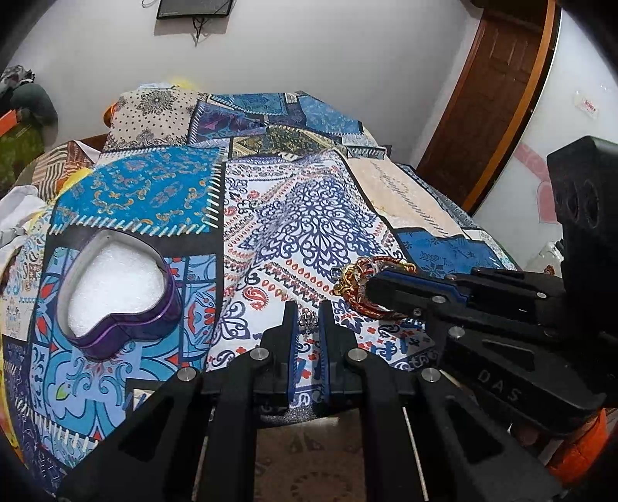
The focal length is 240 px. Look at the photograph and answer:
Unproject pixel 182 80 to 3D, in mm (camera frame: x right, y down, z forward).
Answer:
(-720, -950, 939)

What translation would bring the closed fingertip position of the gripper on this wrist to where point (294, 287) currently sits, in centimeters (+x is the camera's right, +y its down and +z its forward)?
(-1.0, -1.0, 2.0)

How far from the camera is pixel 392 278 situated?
0.430ft

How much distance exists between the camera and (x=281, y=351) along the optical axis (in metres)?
0.084

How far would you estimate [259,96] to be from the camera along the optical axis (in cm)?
69.3

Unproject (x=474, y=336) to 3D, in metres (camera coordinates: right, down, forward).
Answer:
(0.066, 0.035, 0.074)

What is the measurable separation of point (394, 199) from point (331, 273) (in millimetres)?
202

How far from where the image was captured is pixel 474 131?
136.6 cm

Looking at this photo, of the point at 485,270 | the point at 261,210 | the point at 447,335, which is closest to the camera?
the point at 447,335

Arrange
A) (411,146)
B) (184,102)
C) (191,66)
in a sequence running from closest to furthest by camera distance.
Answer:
(184,102) < (191,66) < (411,146)

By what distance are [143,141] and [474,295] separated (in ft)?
1.973

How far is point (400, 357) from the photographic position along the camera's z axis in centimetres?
11.4

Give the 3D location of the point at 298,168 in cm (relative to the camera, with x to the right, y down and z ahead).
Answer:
(-1.5, -11.1, 31.2)

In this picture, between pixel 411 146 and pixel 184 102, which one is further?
pixel 411 146

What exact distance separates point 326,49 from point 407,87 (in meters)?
0.758

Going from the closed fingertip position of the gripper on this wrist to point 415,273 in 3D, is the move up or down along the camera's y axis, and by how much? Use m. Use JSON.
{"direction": "up", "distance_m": 0.019}

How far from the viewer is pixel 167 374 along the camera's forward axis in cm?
11.4

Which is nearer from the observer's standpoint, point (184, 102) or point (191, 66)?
point (184, 102)

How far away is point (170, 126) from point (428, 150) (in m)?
2.137

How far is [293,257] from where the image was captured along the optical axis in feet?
0.543

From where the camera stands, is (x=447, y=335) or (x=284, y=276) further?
(x=284, y=276)

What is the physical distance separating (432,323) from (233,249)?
17.2 centimetres

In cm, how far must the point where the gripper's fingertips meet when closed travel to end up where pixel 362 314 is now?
3.5

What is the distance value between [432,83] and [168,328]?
2.260 metres

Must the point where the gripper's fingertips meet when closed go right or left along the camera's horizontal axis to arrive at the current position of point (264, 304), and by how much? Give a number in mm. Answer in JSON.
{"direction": "left", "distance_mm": 27}

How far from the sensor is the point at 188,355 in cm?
12.9

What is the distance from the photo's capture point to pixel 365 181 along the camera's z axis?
1.001 feet
